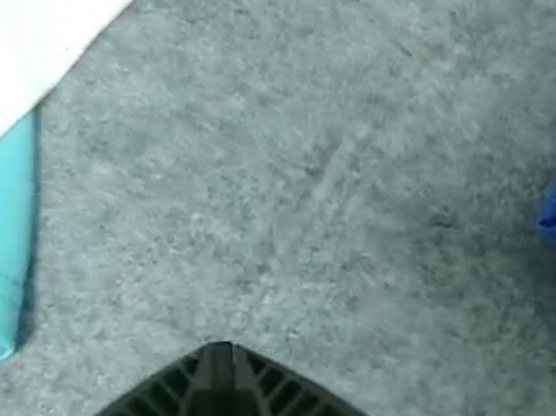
What's the depth to the spot at 271,393 in meters? -> 0.120 m
Is it more than 0.2 m from the camera to the spot at 420,247? -> yep
dist the spot at 356,247 to the spot at 518,307 in meters? -> 0.058 m
How far is the spot at 356,247 from where the picture was taken in meters? -> 0.245 m
